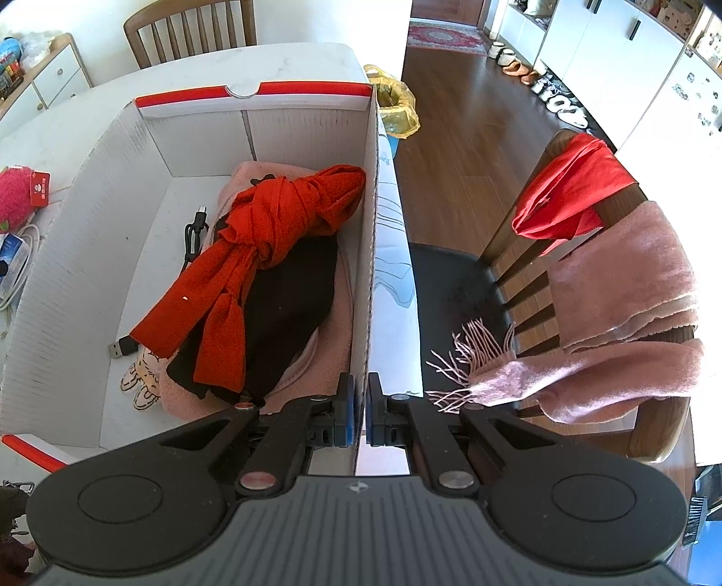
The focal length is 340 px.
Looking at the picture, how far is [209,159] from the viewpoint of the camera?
0.271 metres

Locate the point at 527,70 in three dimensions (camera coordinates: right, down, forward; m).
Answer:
(1.161, -1.578, 1.696)

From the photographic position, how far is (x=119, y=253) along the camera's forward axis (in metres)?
0.226

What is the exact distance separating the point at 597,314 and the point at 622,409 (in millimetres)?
126

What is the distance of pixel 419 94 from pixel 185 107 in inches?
66.25

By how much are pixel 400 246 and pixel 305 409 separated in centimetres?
20.8

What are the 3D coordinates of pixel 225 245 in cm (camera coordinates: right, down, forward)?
(-7.3, -3.0, 17.3)

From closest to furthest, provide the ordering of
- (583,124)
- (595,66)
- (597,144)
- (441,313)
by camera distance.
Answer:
(597,144)
(441,313)
(595,66)
(583,124)

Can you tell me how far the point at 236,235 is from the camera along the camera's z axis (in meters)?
0.173

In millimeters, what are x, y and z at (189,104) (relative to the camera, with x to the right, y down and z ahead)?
(-133, -155, 209)

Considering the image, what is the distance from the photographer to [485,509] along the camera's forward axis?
47mm

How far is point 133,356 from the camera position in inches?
8.71

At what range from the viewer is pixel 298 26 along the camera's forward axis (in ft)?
2.886

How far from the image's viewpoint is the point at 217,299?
155 mm

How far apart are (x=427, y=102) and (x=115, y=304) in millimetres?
1729

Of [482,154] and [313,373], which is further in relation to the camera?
[482,154]

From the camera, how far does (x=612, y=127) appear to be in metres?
1.247

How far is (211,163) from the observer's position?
276mm

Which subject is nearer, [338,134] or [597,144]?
[338,134]

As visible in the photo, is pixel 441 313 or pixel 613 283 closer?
pixel 613 283

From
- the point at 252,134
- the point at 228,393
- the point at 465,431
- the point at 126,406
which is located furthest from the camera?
the point at 252,134

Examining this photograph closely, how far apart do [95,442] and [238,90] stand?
42.7cm

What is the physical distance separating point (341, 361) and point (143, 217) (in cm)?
22.0
